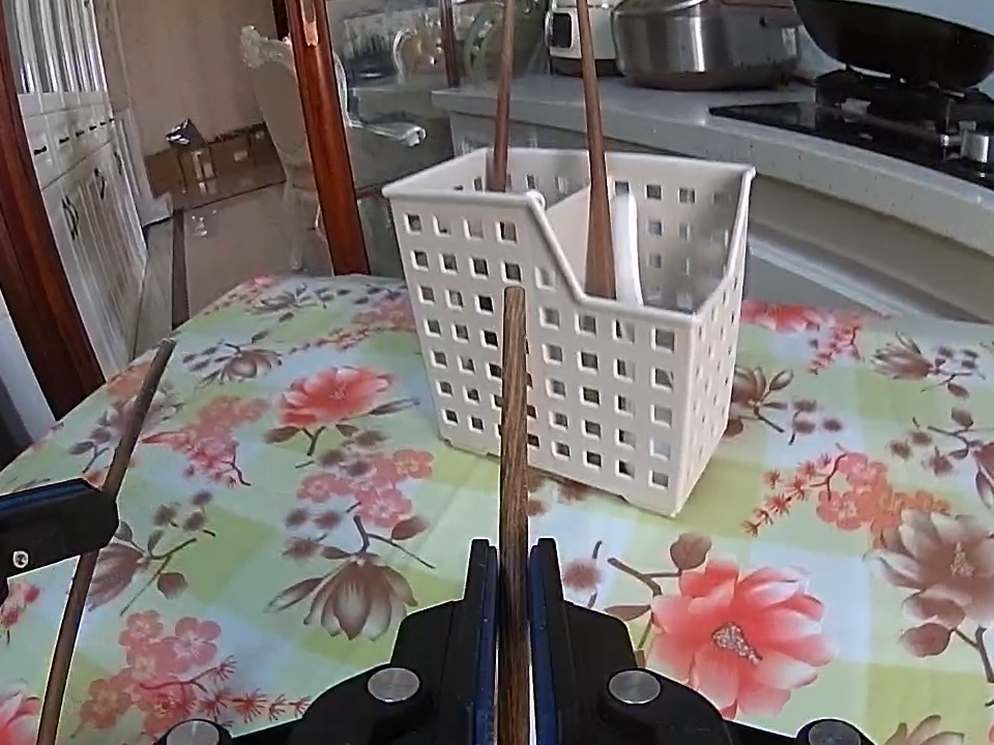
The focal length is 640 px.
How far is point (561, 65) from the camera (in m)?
1.28
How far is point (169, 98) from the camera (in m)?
4.60
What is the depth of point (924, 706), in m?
0.19
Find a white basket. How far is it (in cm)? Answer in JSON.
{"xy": [630, 397], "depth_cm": 26.6}
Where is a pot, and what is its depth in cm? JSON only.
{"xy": [704, 33], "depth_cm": 88.7}
